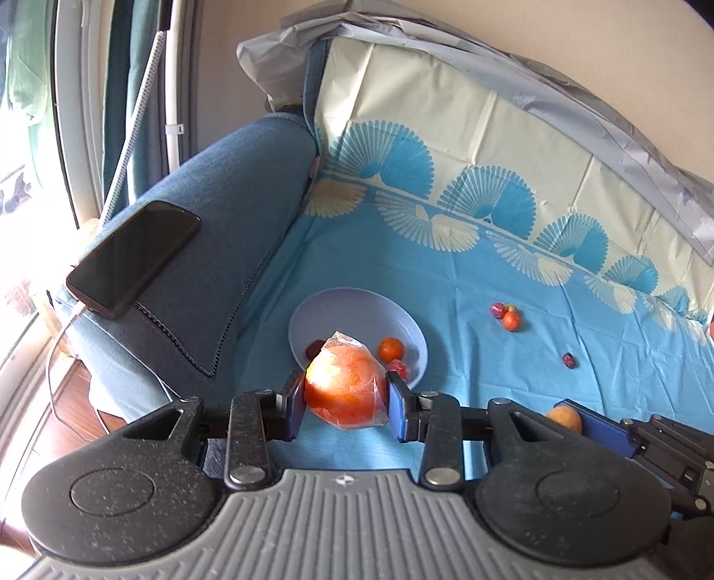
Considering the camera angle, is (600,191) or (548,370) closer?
(548,370)

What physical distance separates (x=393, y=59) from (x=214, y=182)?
0.51 metres

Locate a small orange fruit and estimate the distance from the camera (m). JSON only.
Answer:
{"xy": [392, 348], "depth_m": 0.443}

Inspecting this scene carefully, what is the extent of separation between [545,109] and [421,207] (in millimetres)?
410

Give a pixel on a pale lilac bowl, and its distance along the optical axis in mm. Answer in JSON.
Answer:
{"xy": [352, 307], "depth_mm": 507}

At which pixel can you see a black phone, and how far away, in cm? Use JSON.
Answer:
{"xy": [134, 256], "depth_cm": 27.4}

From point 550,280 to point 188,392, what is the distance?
79.0 cm

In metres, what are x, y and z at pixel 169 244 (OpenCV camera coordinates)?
(-0.182, -0.055, 0.302)

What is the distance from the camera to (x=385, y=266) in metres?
0.62

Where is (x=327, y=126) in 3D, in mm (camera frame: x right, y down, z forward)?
(-47, -393, 692)

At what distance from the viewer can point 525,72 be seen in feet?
1.90

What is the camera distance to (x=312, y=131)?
702mm

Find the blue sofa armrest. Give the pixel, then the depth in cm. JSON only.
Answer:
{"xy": [223, 196], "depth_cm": 40.6}

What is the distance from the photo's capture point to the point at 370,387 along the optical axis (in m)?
0.13

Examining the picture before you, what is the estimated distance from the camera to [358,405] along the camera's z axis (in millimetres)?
125

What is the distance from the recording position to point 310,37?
1.888ft

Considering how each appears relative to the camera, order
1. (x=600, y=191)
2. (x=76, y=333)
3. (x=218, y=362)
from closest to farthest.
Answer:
1. (x=76, y=333)
2. (x=218, y=362)
3. (x=600, y=191)

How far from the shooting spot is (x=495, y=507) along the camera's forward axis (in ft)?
0.16

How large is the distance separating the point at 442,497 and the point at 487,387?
1.508ft

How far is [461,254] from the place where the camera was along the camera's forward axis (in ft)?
2.30

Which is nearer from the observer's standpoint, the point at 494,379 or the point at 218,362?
the point at 218,362
